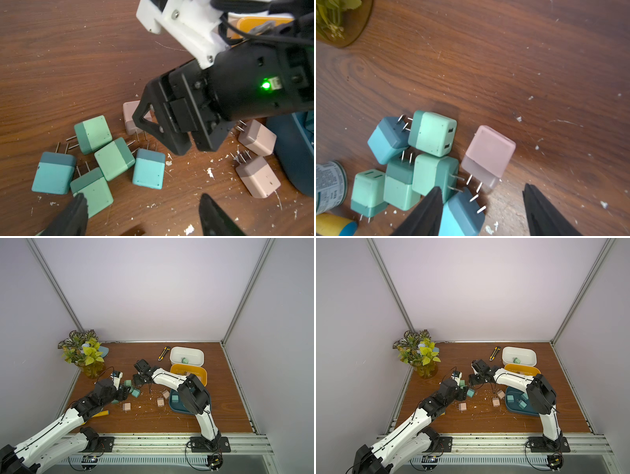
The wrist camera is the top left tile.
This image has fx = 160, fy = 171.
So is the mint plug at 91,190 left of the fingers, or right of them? Left
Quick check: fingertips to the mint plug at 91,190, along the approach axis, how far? Roughly 2.9 inches
